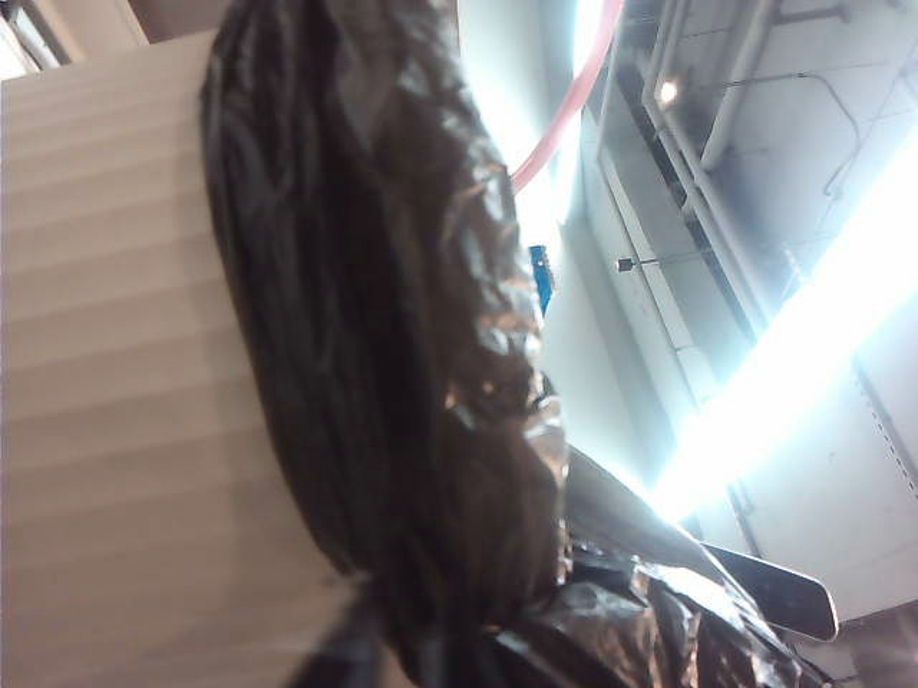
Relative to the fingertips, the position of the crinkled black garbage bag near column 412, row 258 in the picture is higher.
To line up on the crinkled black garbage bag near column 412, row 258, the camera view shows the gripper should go up.
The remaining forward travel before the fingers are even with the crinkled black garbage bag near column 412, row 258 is 0.04 m.
